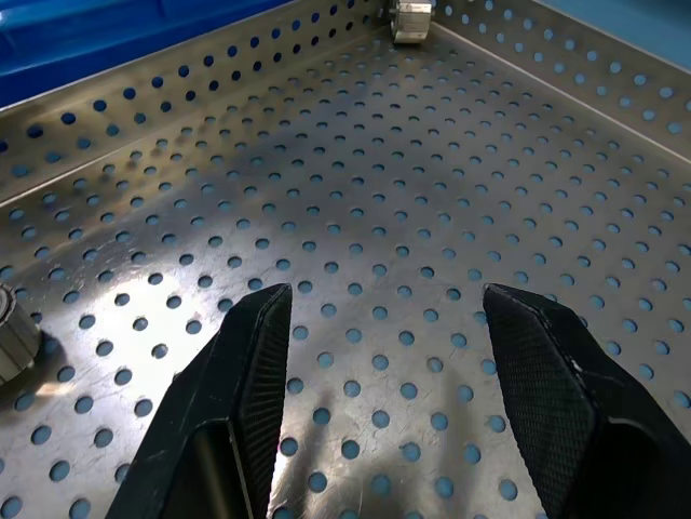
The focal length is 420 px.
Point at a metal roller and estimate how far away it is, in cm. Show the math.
Position in the image: (411, 15)
Edges: (391, 22), (430, 22)
Size in the image = 430 - 391 = 39 px
Physical size ≈ 2.6 cm
Depth = focal length · physical size / size in the image = 420 · 2.6 / 39 = 28.0 cm
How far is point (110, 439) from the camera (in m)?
0.143
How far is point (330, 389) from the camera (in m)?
0.158
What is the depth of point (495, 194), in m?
0.220
